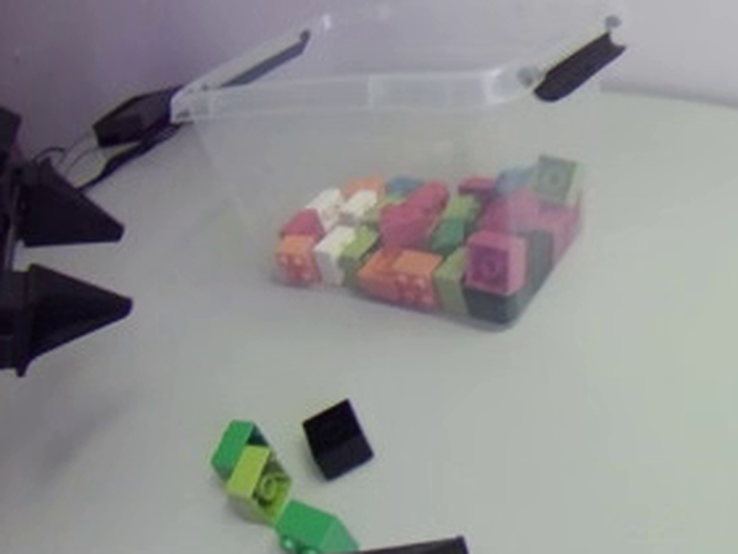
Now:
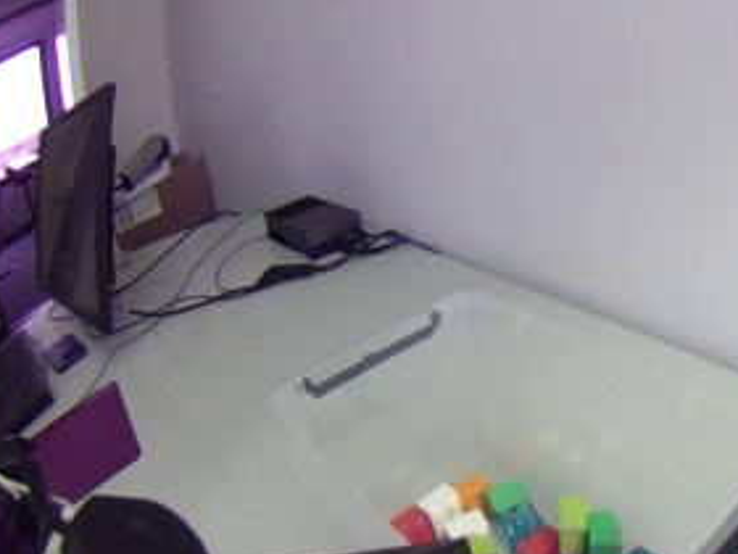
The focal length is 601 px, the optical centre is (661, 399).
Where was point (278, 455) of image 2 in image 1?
[159, 257]
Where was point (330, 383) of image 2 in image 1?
[223, 91]
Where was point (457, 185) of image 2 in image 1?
[278, 21]
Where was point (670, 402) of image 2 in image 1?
[521, 15]
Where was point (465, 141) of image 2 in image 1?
out of view
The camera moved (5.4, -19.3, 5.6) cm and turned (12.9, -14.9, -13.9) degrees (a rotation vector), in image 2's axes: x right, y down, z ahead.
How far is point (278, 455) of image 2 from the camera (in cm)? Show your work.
Same point in image 1: (159, 257)
Lens distortion: too large to triangulate
Depth by eye ≈ 53.2 cm
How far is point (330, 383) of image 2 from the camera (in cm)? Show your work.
Same point in image 1: (223, 91)
Lens distortion: too large to triangulate
Depth by eye ≈ 36.7 cm
